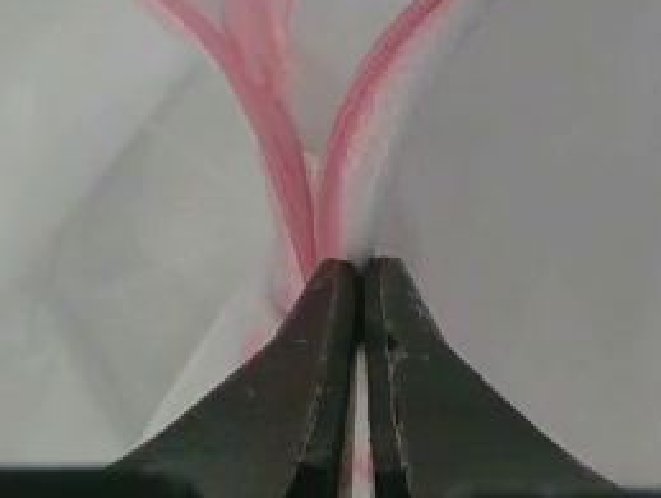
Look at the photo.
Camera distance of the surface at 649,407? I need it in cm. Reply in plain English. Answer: Roughly 26.6 cm.
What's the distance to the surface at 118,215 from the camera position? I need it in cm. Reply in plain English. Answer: The surface at 118,215 sits about 33.2 cm away.
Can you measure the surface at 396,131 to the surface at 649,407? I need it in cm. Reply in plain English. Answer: Just about 14.5 cm.
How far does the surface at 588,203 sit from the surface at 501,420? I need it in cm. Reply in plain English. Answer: 18.6 cm or so.
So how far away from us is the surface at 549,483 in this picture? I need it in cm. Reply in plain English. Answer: Roughly 7.3 cm from the viewpoint.
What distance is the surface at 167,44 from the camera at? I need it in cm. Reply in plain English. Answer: About 31.7 cm.
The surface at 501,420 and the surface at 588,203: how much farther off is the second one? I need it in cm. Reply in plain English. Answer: My estimate is 17.6 cm.
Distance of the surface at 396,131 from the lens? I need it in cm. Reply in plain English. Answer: Maybe 15.6 cm.
